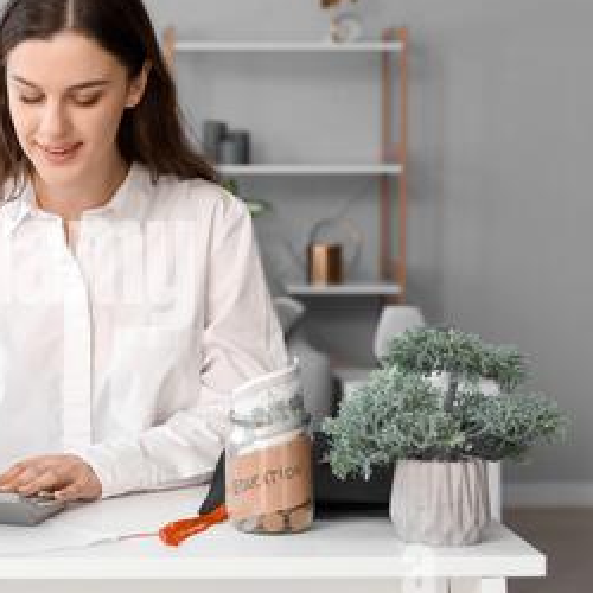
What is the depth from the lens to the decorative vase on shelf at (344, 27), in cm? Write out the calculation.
Opposite edges: (330, 27), (362, 27)
Actual size across the line of sight ≈ 9.9 cm
Apparent size = 362 − 330 = 32 px
Focal length ≈ 1610 px
Depth = focal length × actual size / apparent size = 1610 × 9.9 / 32 = 498.1 cm
